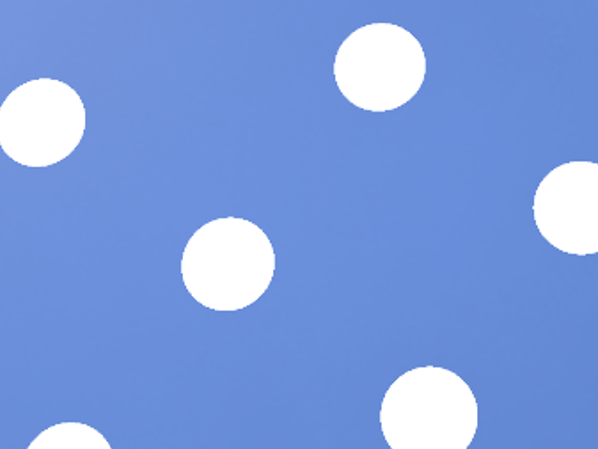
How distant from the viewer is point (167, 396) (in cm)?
13.7

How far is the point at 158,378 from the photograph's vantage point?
0.138 meters

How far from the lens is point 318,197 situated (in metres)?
0.137

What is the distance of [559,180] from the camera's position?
130 mm

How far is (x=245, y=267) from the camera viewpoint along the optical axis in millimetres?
138

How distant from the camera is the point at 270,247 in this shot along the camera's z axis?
13.7cm
